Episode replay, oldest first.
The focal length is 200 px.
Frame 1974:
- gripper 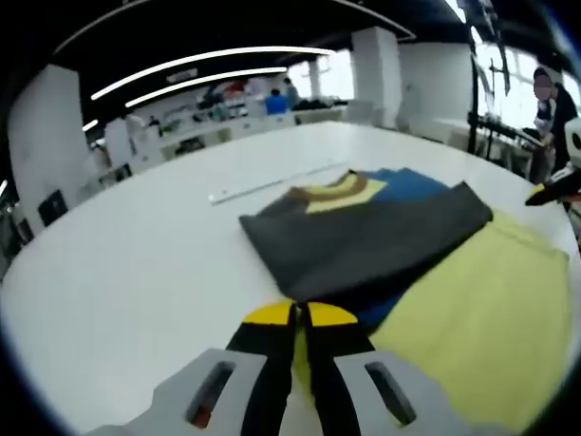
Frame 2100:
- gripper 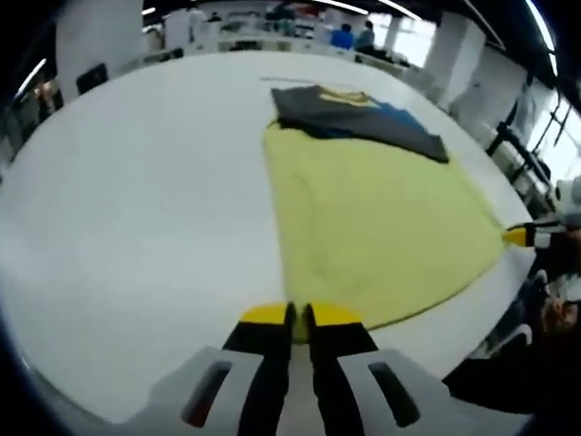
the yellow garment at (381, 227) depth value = 16.2 cm.
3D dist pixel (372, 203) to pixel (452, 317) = 13.4 cm.
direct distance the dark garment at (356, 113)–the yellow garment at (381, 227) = 23.6 cm.
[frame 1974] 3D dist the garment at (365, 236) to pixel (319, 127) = 80.1 cm.
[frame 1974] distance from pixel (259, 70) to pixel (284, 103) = 413.0 cm.
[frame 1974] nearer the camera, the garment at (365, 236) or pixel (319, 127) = The garment at (365, 236).
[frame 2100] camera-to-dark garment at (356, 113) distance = 30.1 cm.
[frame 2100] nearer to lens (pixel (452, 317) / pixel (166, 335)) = Pixel (166, 335).
